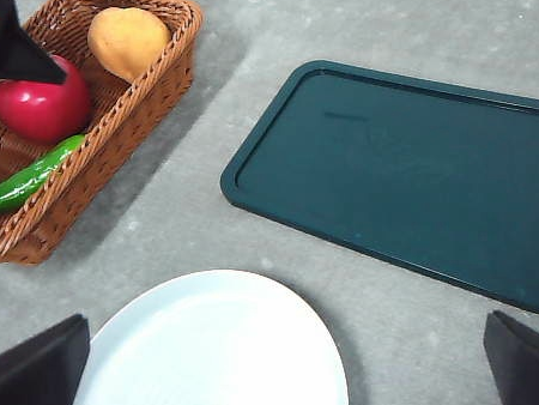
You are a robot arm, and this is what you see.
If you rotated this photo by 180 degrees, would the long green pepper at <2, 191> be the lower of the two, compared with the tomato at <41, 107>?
no
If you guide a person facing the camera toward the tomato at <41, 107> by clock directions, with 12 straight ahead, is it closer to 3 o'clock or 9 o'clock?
3 o'clock
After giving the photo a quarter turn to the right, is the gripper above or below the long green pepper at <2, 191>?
below
